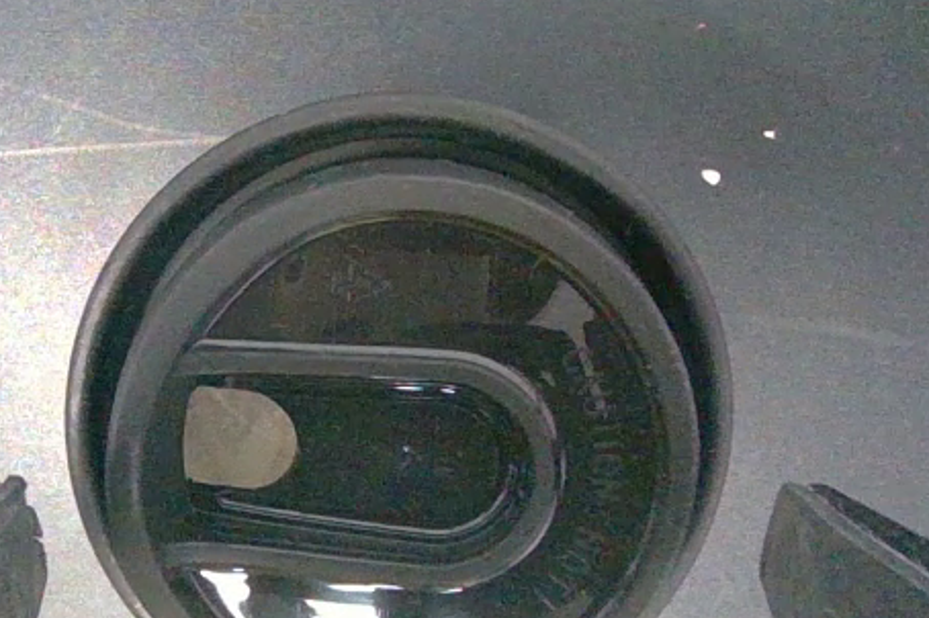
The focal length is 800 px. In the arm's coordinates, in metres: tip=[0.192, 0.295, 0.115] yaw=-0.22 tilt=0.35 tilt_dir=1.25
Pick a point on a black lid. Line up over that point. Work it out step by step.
Black lid: pixel (400, 416)
Going straight down, the gripper lands at: (403, 524)
Error right in the image ~ 0.000 m
Error up in the image ~ 0.013 m
Image right, in the arm's axes = (cos(yaw), sin(yaw)) = (cos(-0.22), sin(-0.22)) = (0.976, -0.218)
Image up, in the arm's axes = (-sin(yaw), cos(yaw)) = (0.218, 0.976)
Move = error right * image right + error up * image up = 0.000 * (0.976, -0.218) + 0.013 * (0.218, 0.976) = (0.003, 0.013) m
Target = tip + move = (0.192, 0.295) + (0.003, 0.013) = (0.195, 0.308) m
Distance to move = sqrt(0.003**2 + 0.013**2) = 0.013 m
Already lined up (within 0.02 m)? 0.013 < 0.02, so yes
